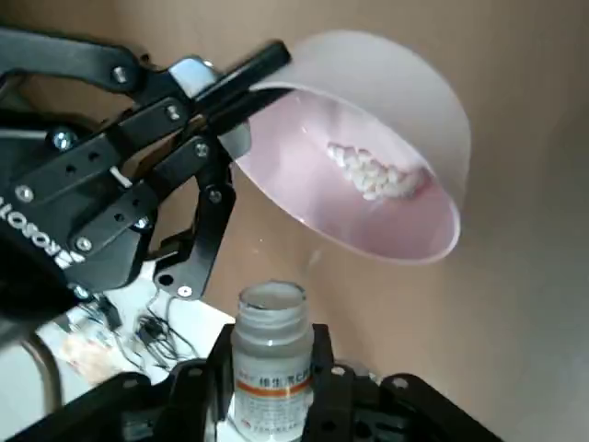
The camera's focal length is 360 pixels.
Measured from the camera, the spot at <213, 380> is 0.109 metres away.
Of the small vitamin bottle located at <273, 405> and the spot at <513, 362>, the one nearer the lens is the small vitamin bottle located at <273, 405>.
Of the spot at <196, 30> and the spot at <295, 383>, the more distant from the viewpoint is the spot at <196, 30>.
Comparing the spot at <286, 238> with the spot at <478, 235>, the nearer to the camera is the spot at <478, 235>.
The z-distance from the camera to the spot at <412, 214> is 0.183 metres.
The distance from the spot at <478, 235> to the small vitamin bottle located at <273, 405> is 0.263 metres.
